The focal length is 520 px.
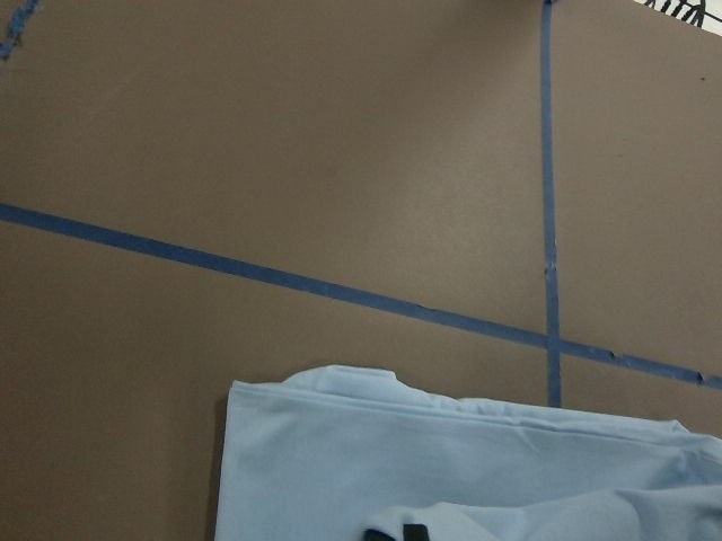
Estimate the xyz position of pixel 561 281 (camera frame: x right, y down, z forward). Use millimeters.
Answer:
(150, 6, 394)

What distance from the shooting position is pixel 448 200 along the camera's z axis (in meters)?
0.393

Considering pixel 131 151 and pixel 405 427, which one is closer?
pixel 405 427

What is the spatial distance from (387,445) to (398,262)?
0.123m

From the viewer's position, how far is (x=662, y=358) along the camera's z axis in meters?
0.393

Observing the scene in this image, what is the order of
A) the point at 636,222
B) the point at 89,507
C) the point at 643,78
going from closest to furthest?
the point at 89,507 < the point at 636,222 < the point at 643,78

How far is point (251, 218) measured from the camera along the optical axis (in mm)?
343

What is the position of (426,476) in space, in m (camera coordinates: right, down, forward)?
(0.038, 0.118, 0.305)

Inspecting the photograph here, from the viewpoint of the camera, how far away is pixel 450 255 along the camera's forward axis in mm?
375

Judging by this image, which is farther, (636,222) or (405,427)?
(636,222)

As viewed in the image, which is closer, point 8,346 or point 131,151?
point 8,346

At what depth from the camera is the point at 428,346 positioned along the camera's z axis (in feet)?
1.130

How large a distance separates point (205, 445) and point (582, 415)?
0.793 ft

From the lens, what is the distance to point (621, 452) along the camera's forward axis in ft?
1.148

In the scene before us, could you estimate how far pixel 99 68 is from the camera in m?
0.354

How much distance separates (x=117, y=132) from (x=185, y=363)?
6.28 inches

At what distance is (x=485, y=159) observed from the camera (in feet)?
1.371

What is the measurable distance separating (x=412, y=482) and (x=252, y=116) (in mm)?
265

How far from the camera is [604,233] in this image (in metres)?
0.424

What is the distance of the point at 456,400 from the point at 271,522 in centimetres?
12.9

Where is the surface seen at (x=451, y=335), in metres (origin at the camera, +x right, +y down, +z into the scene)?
(0.061, 0.041, 0.352)

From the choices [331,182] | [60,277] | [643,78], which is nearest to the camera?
[60,277]

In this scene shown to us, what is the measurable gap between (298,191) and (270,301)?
8.3 cm
